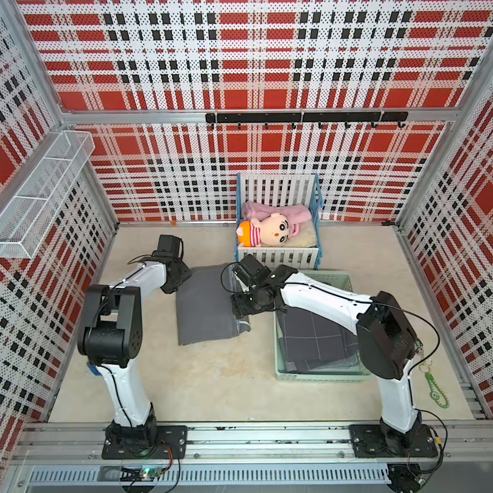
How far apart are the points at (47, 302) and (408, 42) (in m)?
1.21
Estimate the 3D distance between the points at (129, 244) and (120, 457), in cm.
69.9
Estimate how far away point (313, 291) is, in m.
0.60
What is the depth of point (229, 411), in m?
0.80
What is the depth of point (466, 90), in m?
0.87
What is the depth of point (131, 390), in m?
0.59
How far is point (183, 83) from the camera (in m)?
0.86
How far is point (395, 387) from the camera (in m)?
0.55
